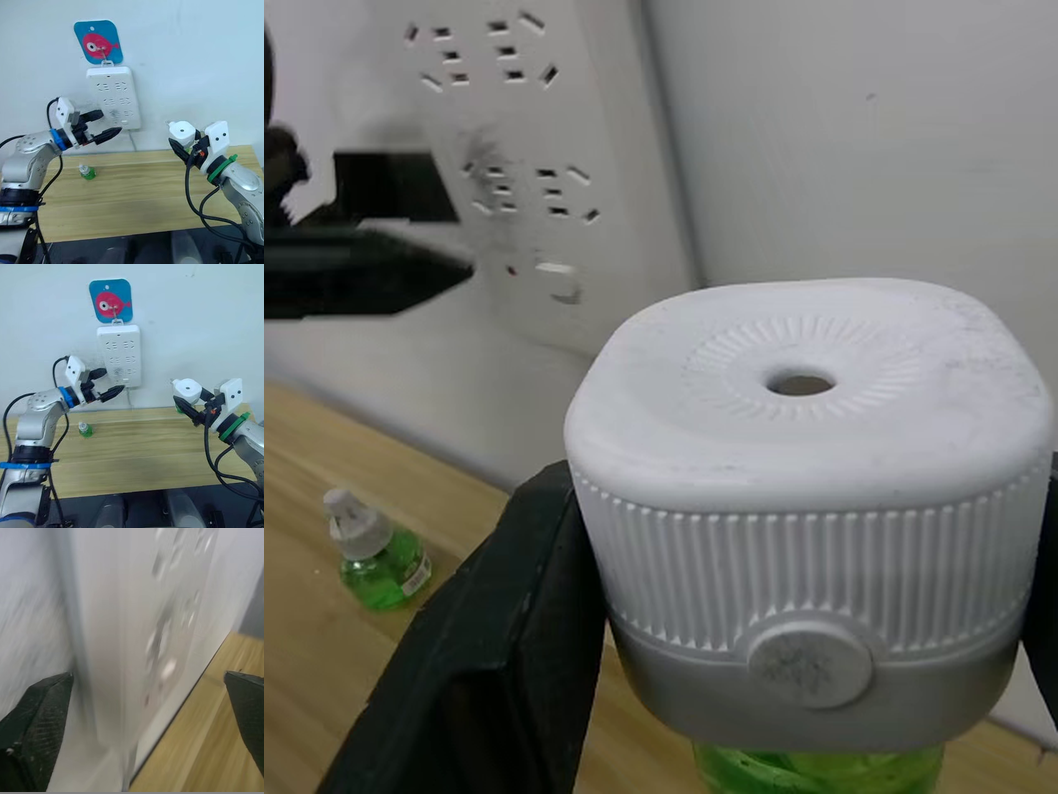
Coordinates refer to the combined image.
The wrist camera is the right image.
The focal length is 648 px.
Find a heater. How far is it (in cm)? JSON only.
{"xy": [807, 482], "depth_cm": 6.1}
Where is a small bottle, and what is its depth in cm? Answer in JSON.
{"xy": [366, 548], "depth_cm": 35.6}
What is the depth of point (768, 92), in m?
0.198
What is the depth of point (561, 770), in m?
0.066
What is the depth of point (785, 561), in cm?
6.4
